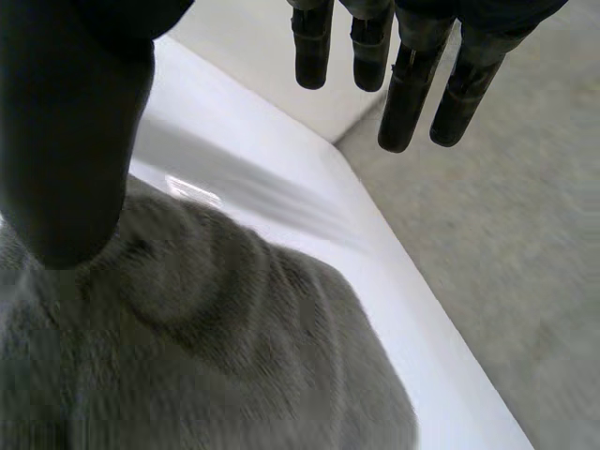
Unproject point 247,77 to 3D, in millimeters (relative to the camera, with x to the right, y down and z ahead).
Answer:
(-95, -277, 705)

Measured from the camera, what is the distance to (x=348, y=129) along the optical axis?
2.995ft

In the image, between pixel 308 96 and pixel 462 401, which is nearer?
pixel 462 401

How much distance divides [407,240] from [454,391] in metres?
0.33

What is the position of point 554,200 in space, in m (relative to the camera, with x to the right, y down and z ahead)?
(0.417, -0.035, 0.592)

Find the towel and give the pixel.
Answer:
(187,356)

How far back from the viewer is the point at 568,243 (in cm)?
56.6

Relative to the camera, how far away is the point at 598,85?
590mm

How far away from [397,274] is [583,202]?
0.998 ft

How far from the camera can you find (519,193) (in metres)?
0.63

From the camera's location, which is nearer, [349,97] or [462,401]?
[462,401]

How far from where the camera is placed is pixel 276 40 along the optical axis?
671mm

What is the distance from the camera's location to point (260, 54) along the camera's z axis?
680mm

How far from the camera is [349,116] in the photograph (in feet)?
2.89

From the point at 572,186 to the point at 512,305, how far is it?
0.695ft

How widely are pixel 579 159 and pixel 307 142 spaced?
470 mm

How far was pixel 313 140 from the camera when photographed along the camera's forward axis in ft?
2.67
